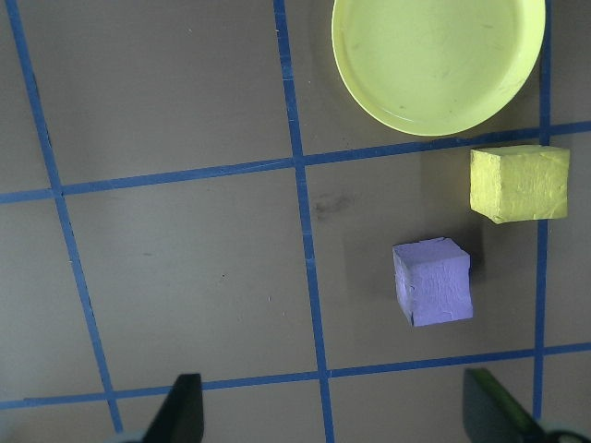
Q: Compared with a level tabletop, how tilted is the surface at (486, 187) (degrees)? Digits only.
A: 87
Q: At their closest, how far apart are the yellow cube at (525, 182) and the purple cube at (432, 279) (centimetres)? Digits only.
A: 3.6
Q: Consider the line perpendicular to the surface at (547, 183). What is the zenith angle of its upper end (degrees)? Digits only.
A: 5
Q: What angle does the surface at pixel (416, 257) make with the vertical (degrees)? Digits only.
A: 2
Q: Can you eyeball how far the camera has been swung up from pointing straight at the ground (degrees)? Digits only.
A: 15
